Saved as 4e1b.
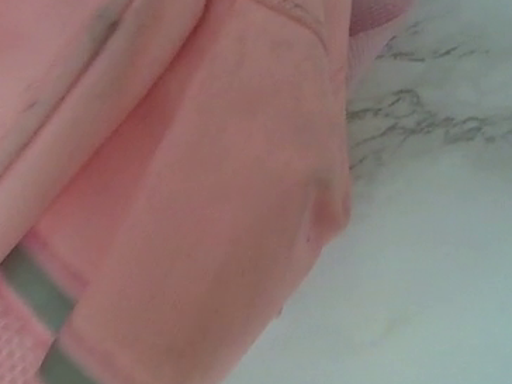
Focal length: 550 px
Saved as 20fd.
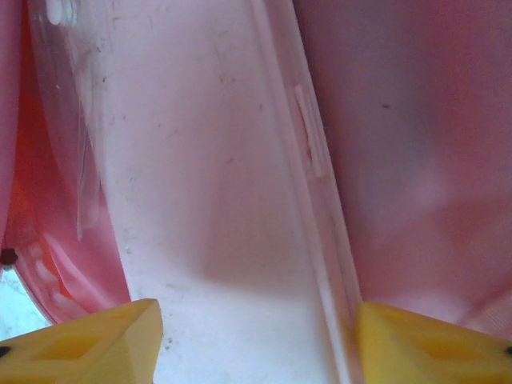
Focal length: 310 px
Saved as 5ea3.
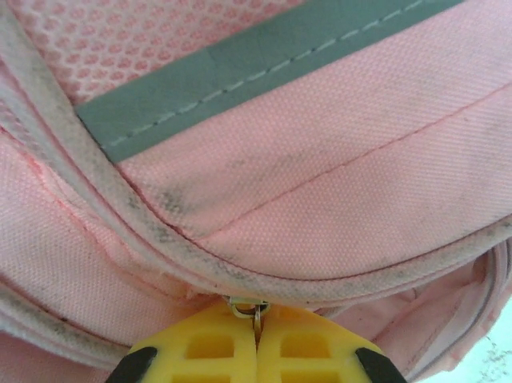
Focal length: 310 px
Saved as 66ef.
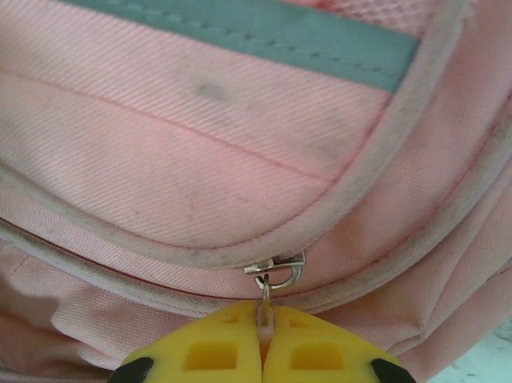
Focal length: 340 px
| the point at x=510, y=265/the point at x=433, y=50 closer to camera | the point at x=433, y=50 |
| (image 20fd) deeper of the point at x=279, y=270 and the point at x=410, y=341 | the point at x=279, y=270 |
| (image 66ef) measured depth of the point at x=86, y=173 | 8.5 cm |
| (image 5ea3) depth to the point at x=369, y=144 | 6.5 cm |
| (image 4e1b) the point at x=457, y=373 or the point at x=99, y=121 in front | the point at x=99, y=121 |
